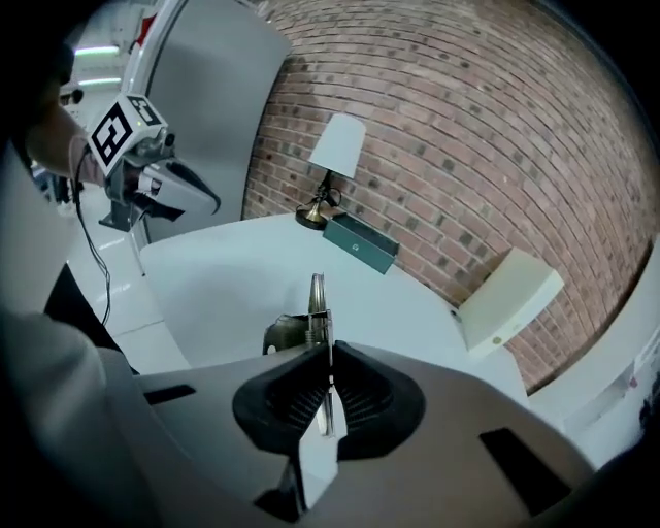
distance camera to the spot at (399, 191): 19 inches
the spot at (383, 130) distance to camera: 17 inches
closer: the spot at (204, 202) or the spot at (224, 340): The spot at (224, 340)
the spot at (430, 261) range from camera: 21 inches
